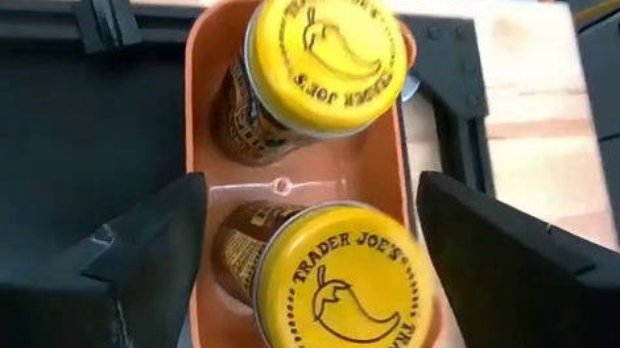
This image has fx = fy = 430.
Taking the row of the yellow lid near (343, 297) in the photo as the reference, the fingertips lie above it.
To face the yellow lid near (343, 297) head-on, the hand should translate 6 millimeters right and 29 millimeters down.
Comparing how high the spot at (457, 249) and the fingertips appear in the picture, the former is lower.
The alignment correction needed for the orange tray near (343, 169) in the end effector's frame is 23 millimeters right and 50 millimeters down.
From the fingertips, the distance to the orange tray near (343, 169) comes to 125 millimeters.
